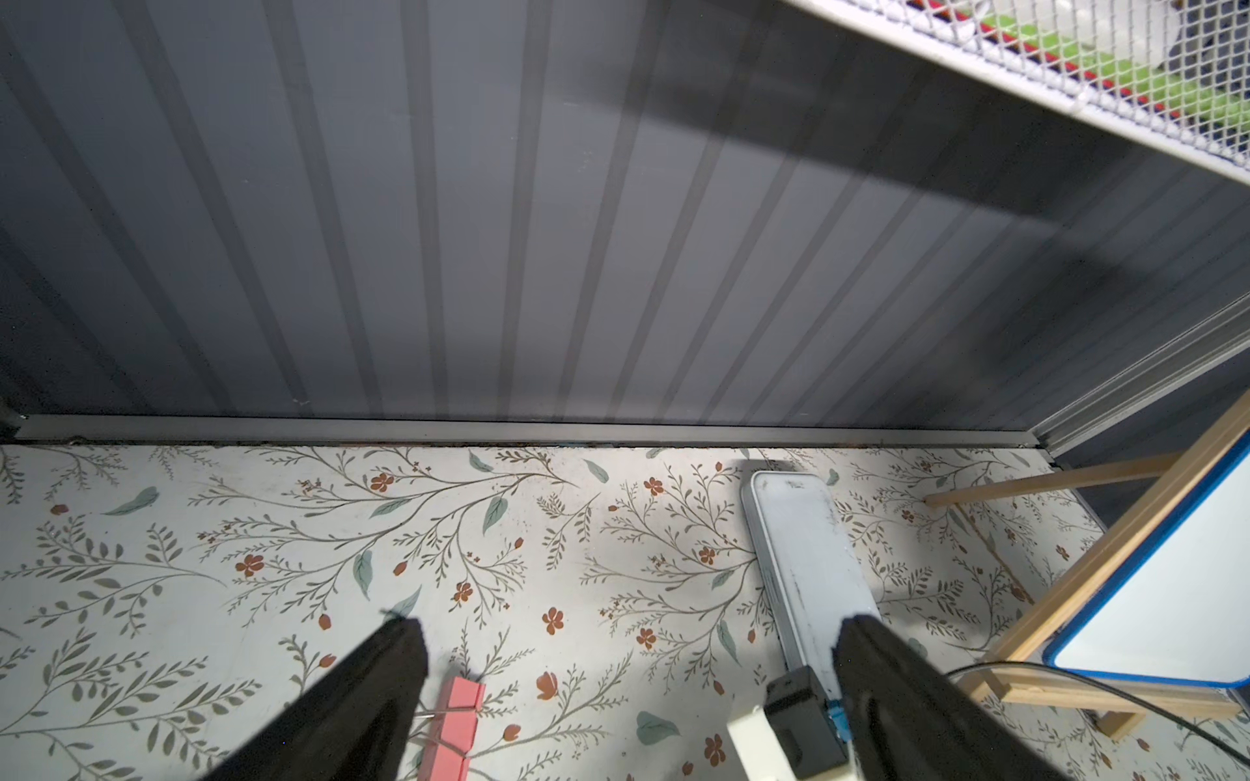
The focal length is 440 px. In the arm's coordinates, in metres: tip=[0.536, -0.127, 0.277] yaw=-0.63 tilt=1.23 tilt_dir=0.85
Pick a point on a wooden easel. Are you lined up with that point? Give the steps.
Wooden easel: at (1091, 571)
Going straight down, the gripper lands at: (531, 762)
Gap right in the image ≈ 0.348 m
Gap up in the image ≈ 0.085 m
Image right, in the arm's axes = (cos(yaw), sin(yaw)) = (cos(-0.63), sin(-0.63)) = (0.808, -0.589)
Image up, in the arm's axes = (-sin(yaw), cos(yaw)) = (0.589, 0.808)
Move = gap right × image right + gap up × image up = 0.348 × (0.808, -0.589) + 0.085 × (0.589, 0.808) = (0.331, -0.136) m
Target = tip + move = (0.536, -0.127) + (0.331, -0.136) = (0.867, -0.263) m
Length of the move = √(0.331² + (-0.136)²) = 0.358 m
Lined up (within 0.02 m)? 0.358 ≥ 0.02, so no
